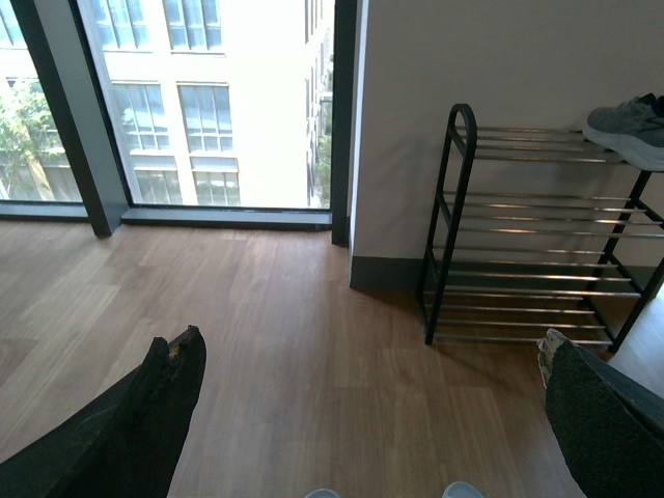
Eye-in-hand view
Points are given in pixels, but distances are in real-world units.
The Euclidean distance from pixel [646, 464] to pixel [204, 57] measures 1442 millimeters.
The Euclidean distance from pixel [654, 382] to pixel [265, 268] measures 932 millimeters.
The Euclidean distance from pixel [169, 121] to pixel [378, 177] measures 840 millimeters.
